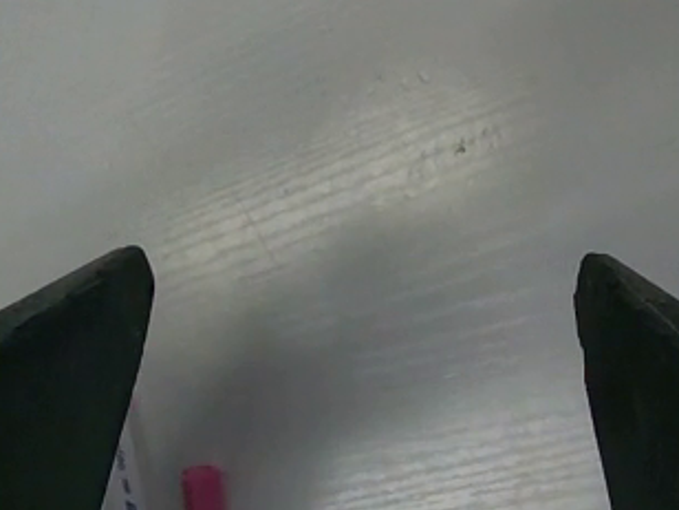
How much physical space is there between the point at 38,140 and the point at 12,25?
4.5 centimetres

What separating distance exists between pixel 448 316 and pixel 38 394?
0.164 metres

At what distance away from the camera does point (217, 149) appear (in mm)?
288

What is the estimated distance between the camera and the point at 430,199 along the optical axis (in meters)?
0.257

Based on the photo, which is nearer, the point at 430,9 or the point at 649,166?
the point at 649,166

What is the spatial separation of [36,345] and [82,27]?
22.6 cm

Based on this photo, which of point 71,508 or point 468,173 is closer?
point 71,508

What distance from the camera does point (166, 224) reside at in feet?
0.982

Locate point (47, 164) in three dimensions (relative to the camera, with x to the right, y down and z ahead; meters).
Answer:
(-0.106, -0.033, 0.320)

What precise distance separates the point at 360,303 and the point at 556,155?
0.248 feet

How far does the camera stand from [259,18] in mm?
276

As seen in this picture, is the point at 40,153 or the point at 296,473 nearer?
the point at 296,473

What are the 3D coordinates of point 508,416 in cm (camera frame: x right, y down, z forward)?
(4.9, 4.6, 25.3)

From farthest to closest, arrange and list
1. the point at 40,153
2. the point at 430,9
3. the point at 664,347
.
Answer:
the point at 40,153, the point at 430,9, the point at 664,347

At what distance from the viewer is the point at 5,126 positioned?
32.8cm

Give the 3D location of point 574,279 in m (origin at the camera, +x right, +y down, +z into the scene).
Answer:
(0.066, 0.007, 0.241)

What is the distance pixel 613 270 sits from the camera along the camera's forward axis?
0.429 ft

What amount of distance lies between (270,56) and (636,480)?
0.197m

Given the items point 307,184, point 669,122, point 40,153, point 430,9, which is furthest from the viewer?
point 40,153

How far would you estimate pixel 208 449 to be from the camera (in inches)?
11.84

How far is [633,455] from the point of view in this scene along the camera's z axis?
11.4 cm

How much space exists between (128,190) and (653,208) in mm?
175

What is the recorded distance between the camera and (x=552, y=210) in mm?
242
